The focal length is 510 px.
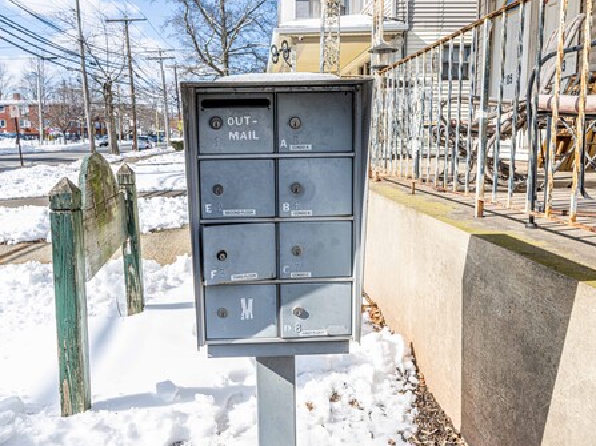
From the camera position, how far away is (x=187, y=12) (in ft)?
77.5

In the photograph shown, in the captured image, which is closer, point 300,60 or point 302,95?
point 302,95

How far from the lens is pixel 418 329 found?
2631mm

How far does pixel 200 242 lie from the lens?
4.62ft

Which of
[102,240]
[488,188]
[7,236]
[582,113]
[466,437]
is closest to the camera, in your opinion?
[582,113]

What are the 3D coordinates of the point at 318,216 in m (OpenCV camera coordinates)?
(0.05, -0.02, 1.43)

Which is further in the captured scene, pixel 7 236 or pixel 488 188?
pixel 7 236

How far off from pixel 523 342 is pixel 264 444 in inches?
34.1

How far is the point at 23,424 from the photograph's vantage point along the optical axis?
2.16m

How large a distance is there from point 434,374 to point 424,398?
128 millimetres

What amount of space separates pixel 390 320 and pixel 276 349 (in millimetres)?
1824

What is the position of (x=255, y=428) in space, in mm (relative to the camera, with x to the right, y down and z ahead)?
(-188, 891, 2215)

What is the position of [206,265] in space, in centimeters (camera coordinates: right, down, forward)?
(-26, 12, 140)

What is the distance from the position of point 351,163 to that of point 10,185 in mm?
11233

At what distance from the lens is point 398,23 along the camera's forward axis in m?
12.3

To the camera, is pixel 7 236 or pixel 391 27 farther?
pixel 391 27

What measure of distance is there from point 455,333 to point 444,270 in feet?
0.90

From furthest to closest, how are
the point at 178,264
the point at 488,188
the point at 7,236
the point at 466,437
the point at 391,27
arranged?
the point at 391,27 > the point at 7,236 > the point at 178,264 > the point at 488,188 > the point at 466,437

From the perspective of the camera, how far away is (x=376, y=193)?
3.63 metres

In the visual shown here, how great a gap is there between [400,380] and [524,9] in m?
1.77

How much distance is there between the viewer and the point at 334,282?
1464 mm

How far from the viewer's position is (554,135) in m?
1.84

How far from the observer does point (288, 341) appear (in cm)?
146
